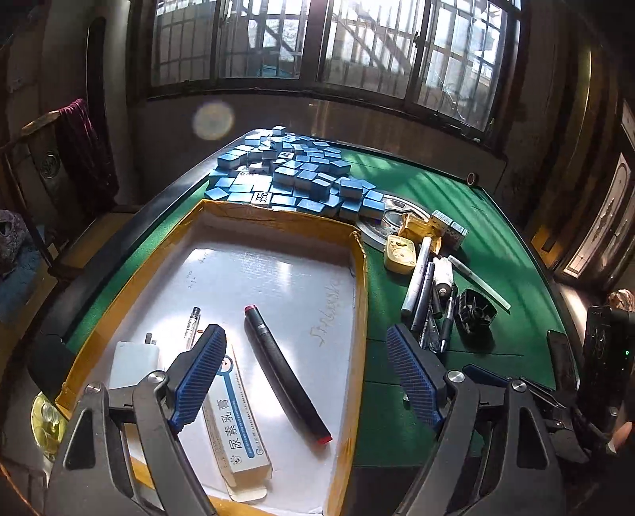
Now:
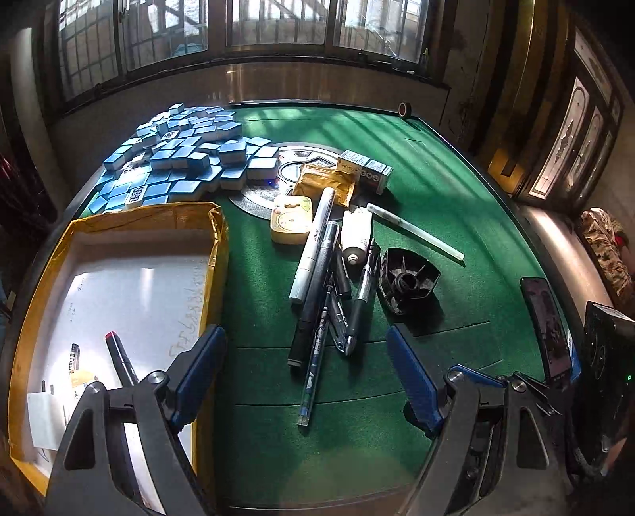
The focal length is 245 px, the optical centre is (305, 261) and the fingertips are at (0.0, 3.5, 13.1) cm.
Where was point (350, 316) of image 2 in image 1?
[441, 329]
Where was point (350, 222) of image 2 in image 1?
[439, 266]
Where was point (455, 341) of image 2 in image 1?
[500, 363]
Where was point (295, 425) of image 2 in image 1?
[402, 400]
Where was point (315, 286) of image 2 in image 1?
[422, 304]
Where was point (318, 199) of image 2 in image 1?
[419, 244]
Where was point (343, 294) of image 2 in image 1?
[437, 313]
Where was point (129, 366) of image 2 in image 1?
[272, 335]
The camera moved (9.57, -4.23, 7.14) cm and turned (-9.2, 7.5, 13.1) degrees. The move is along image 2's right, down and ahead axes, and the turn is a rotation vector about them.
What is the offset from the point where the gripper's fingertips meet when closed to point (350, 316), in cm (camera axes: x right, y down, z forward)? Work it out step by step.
In image 1: (441, 329)
Lens distortion: too large to triangulate
Depth ≈ 19.6 cm
Right of the camera ≈ 3.6 cm
Down from the camera ≈ 4.6 cm
Offset = (right, down, depth) − fingertips = (3.6, 4.6, 19.6) − (0.0, 3.5, 13.1) = (3.6, 1.1, 6.5) cm
Would closing now pinch that exact spot? no
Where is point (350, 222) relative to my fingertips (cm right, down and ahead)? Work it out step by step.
In image 1: (439, 266)
Lens distortion: too large to triangulate
Depth ≈ 27.3 cm
Right of the camera = (x − centre x) × depth ÷ focal length = (350 − 305) × 27.3 ÷ 245 = 5.0 cm
Down from the camera = (y − centre y) × depth ÷ focal length = (222 − 261) × 27.3 ÷ 245 = -4.3 cm
Offset = (right, down, depth) − fingertips = (5.0, -4.3, 27.3) − (0.0, 3.5, 13.1) = (5.0, -7.8, 14.2) cm
Would closing now pinch that exact spot? no
